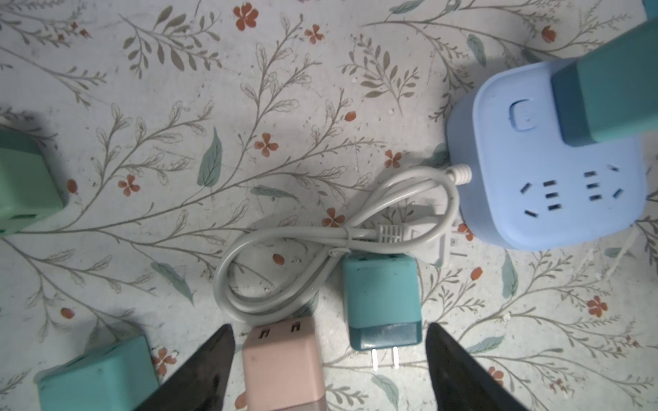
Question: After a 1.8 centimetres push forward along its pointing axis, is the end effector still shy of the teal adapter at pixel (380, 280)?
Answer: yep

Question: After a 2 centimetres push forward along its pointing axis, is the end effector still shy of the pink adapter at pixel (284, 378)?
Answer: nope

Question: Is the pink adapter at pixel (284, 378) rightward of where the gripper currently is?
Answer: nope

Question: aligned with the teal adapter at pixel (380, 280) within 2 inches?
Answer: yep

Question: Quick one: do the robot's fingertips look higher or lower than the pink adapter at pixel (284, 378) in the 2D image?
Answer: higher

